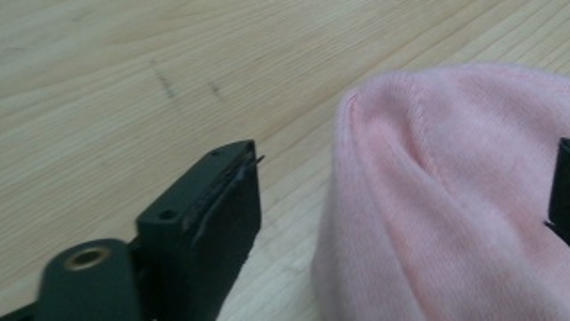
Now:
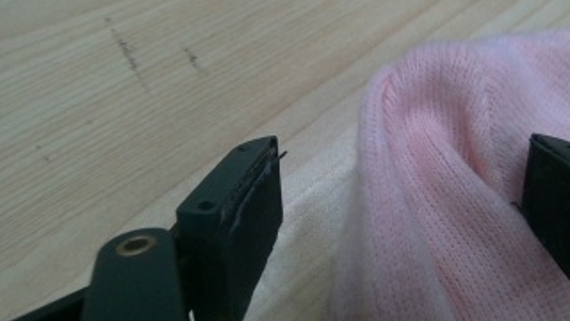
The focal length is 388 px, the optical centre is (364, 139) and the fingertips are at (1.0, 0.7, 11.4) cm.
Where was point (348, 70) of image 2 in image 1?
[333, 97]
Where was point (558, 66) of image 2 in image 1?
[474, 88]
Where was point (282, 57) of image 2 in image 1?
[284, 88]
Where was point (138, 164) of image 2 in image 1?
[173, 168]
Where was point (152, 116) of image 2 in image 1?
[184, 132]
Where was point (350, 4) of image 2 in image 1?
[336, 48]
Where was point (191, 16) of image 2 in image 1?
[215, 59]
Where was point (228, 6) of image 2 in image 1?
[243, 51]
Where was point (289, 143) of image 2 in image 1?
[286, 153]
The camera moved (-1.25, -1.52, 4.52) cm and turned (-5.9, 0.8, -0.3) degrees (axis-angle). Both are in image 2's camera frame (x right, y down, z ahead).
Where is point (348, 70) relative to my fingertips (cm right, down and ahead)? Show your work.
In image 1: (333, 97)
Lens distortion: small
Without the rotation = (333, 97) rotated by (5.9, -0.8, 0.3) degrees = (327, 56)
Disparity in x = 327 − 348 = -21 px
Pixels from centre = 327 − 364 = -37 px
Depth = (focal length × move right − pixels from centre × move ahead) ÷ disparity = (388 × (-1.25) − (-37) × 4.52) ÷ (-21) = (-485 − (-167.24)) ÷ (-21) = -317.76 ÷ (-21) = 15.1 cm
Right of the camera = (x − centre x) × depth ÷ focal length = (348 − 364) × 15.1 ÷ 388 = -0.6 cm
Down from the camera = (y − centre y) × depth ÷ focal length = (70 − 139) × 15.1 ÷ 388 = -2.7 cm
Offset = (right, down, depth) − fingertips = (-0.6, -2.7, 15.1) − (1.0, 0.7, 11.4) = (-1.6, -3.4, 3.7) cm
Between the fingers? no
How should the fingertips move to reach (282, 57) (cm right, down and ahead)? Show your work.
In image 1: (284, 88)
Lens distortion: small, but the point shifts too little to triangulate reliably
Depth ≈ 15.9 cm
Right of the camera = (x − centre x) × depth ÷ focal length = (282 − 364) × 15.9 ÷ 388 = -3.4 cm
Down from the camera = (y − centre y) × depth ÷ focal length = (57 − 139) × 15.9 ÷ 388 = -3.4 cm
Offset = (right, down, depth) − fingertips = (-3.4, -3.4, 15.9) − (1.0, 0.7, 11.4) = (-4.4, -4.1, 4.5) cm
Between the fingers? no
